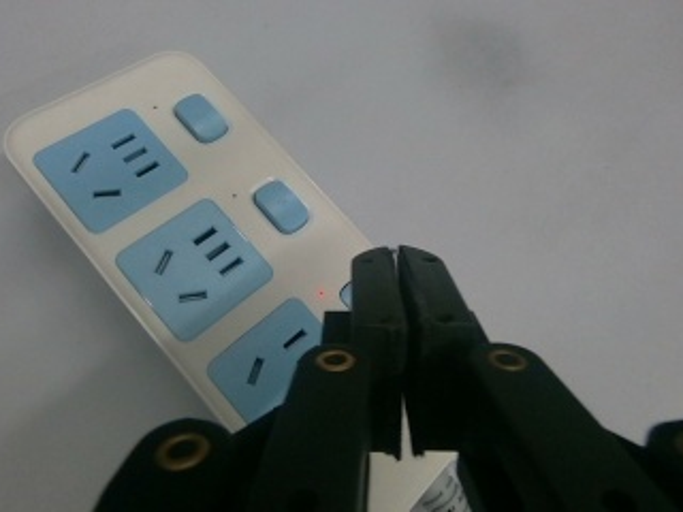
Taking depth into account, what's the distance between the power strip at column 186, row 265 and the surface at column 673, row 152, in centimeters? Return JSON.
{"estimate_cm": 25.2}

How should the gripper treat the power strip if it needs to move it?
It should hold the strip gently by its outer sides, keeping the tips out of the socket slots, since it may be live.

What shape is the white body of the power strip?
It is a long rectangle with rounded corners.

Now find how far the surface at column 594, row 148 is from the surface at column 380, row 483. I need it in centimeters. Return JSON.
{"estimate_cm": 19.6}

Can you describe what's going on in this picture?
A dark gripper with its fingers together reaches in from the bottom of the view, over a white power strip with blue outlets and switches. The strip lies diagonally on a plain, pale surface, and a small red light glows near the gripper.

